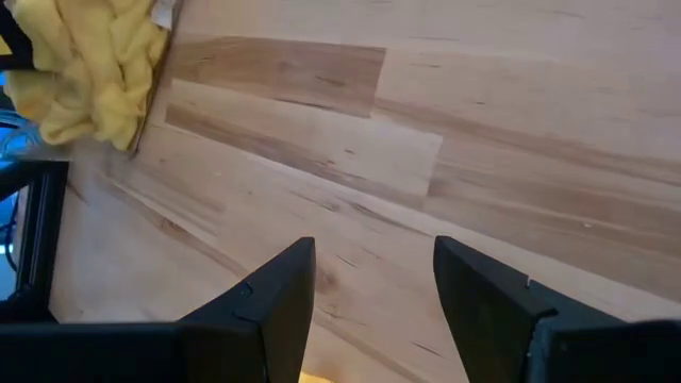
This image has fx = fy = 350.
As for pixel (x=554, y=118) and pixel (x=416, y=302), the farther away is pixel (x=416, y=302).
From where the picture was taken, pixel (x=65, y=294) is about 0.471 m away.
Along the camera's viewing axis, pixel (x=495, y=194) is 0.175 m out.
Depth-wise, of pixel (x=568, y=125) and pixel (x=288, y=131), the nearer is pixel (x=568, y=125).
In the real scene, pixel (x=388, y=247) and pixel (x=568, y=125) are separated by 0.112 m, point to point.
